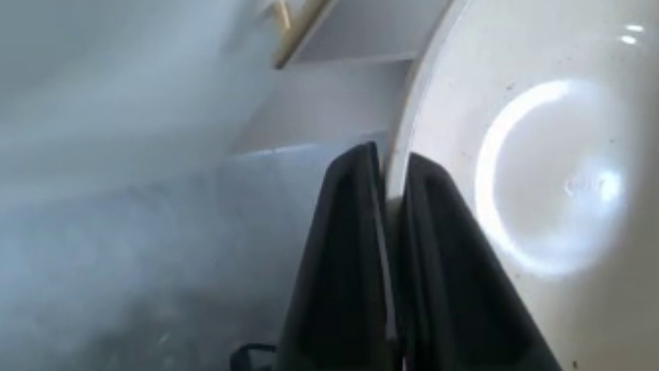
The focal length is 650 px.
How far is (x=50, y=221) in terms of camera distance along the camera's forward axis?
2.767 feet

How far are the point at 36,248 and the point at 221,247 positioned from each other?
239 millimetres

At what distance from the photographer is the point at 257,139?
839 millimetres

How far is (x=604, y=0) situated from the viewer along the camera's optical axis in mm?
146

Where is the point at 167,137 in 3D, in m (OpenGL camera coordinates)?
(-0.150, 0.045, -0.603)

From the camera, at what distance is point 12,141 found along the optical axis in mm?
490

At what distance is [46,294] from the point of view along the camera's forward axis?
82.4 centimetres

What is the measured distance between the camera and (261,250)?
0.933 meters

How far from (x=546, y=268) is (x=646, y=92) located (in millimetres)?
51

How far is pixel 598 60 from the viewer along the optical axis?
15.6 centimetres

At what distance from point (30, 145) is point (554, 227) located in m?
0.459

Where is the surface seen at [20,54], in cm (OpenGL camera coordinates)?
(-16.2, 6.9, -34.0)

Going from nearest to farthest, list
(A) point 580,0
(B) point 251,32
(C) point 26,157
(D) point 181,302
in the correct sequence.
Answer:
(A) point 580,0 < (B) point 251,32 < (C) point 26,157 < (D) point 181,302

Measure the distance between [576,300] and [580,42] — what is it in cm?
6.5

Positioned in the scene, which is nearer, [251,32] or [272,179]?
[251,32]

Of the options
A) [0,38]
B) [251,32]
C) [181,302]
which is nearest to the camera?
[0,38]

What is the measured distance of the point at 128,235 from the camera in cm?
87.2

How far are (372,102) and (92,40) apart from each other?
1.912ft

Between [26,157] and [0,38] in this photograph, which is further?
[26,157]

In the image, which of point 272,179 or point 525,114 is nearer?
point 525,114

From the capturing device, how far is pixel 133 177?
751 millimetres

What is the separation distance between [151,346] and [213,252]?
150mm

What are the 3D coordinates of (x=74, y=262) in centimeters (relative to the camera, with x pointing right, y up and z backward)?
(-33.3, -10.1, -84.2)
